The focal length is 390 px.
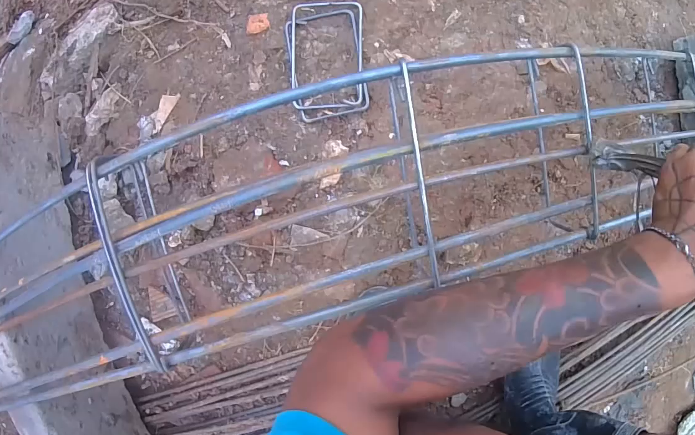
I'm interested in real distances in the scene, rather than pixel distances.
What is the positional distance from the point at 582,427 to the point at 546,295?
335 millimetres

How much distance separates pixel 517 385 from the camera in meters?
0.459

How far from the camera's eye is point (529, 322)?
6.81 inches

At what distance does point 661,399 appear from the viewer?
595 mm

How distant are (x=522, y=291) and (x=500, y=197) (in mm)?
382

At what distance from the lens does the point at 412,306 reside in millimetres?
203

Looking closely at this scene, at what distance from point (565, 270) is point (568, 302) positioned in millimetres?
19

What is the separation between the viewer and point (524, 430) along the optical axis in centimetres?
42.0

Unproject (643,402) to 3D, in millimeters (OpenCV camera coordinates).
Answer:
(644, 410, 590)

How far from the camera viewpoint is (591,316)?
163 mm

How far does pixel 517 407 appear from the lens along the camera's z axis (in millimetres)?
443

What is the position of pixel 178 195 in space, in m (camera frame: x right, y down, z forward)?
(-0.246, -0.037, 0.516)

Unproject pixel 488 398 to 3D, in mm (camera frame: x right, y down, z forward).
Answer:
(215, 288, 532)

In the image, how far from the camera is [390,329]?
0.196 metres

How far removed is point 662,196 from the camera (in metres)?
0.180

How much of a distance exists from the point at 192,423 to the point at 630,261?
0.661 metres
